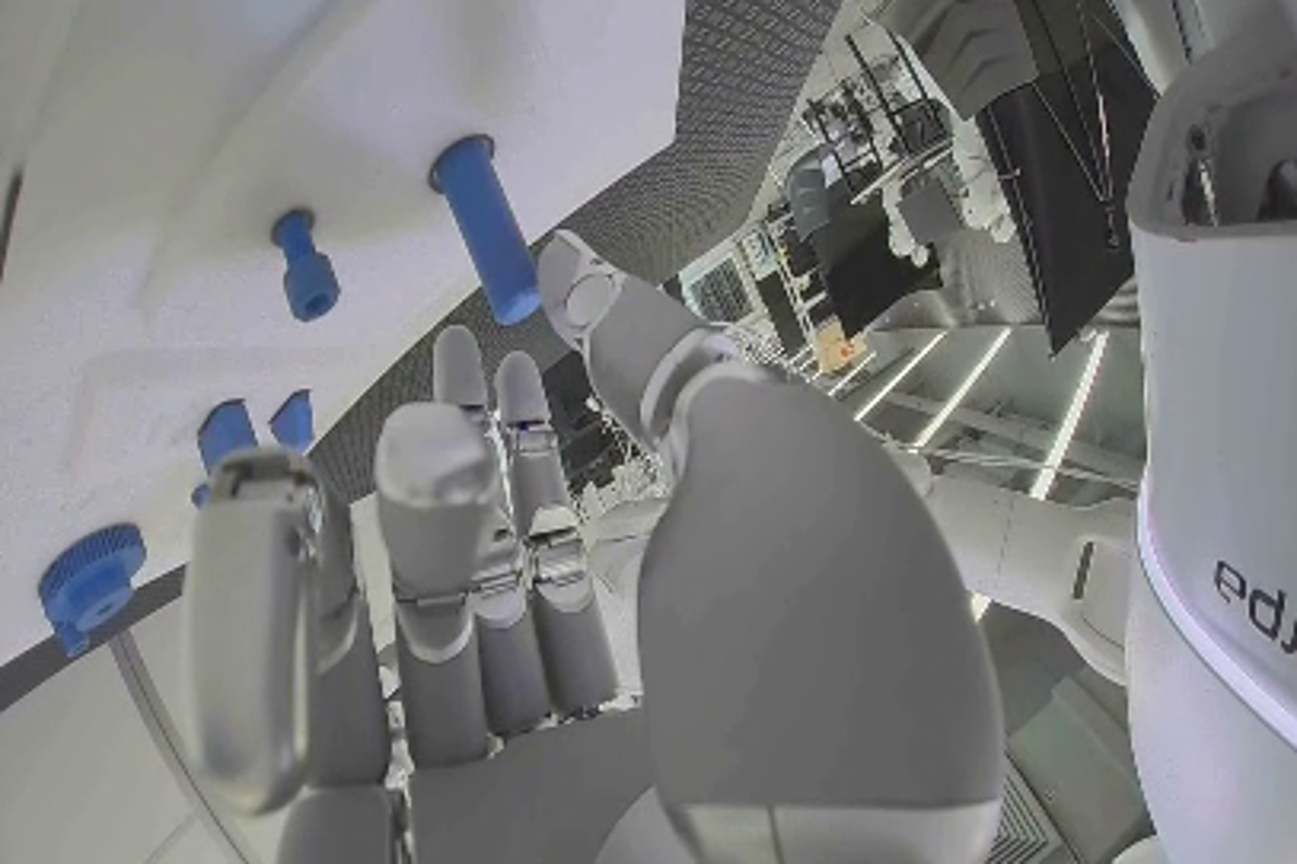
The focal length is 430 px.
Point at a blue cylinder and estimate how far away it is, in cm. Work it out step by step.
Location: (466, 173)
Endpoints: (455, 144), (515, 319)
Size in the image = sqrt((515 - 455)^2 + (319 - 144)^2) = 185 px
Physical size ≈ 4.6 cm
Depth = focal length * physical size / size in the image = 430 * 4.6 / 185 = 10.7 cm
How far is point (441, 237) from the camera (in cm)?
14.7
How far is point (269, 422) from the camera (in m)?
0.15
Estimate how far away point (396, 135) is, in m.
0.09
